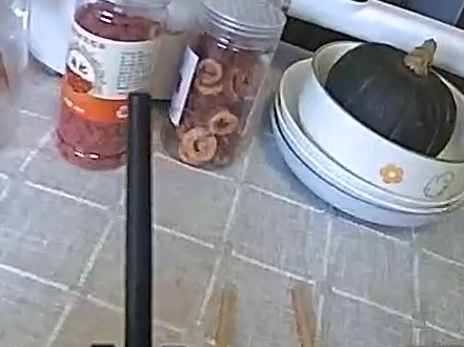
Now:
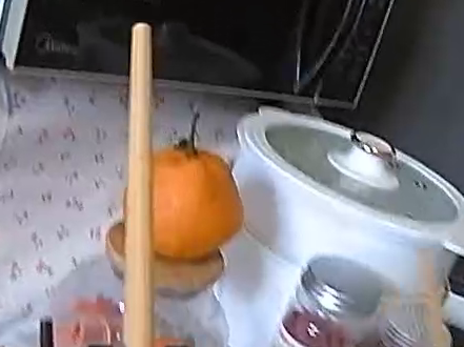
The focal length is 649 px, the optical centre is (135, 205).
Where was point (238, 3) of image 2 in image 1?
out of view
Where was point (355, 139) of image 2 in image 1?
out of view
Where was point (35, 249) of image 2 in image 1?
out of view
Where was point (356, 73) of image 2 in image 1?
out of view
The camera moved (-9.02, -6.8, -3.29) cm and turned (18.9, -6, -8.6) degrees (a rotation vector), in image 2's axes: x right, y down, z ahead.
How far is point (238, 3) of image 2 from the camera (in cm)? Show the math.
Same point in image 1: out of view, so can't triangulate
Depth by eye ≈ 61.0 cm
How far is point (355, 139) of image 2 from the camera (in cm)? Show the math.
Same point in image 1: out of view, so can't triangulate
Depth by eye ≈ 53.5 cm
